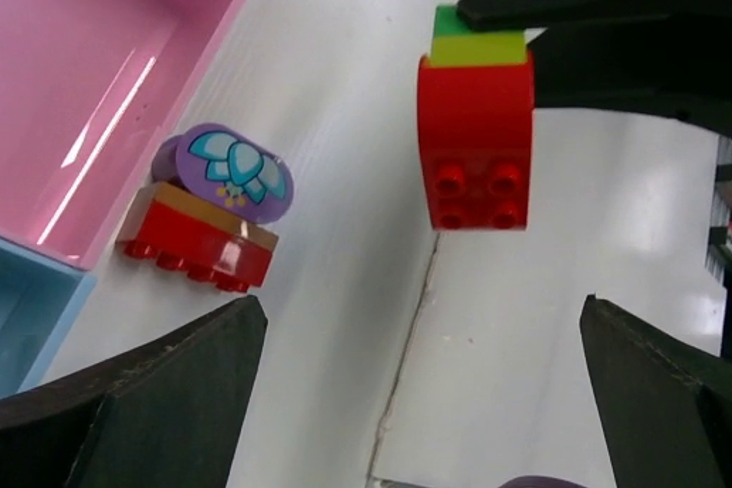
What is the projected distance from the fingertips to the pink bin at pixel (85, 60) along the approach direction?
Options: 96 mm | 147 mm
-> 147 mm
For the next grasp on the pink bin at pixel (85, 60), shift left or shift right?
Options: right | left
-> left
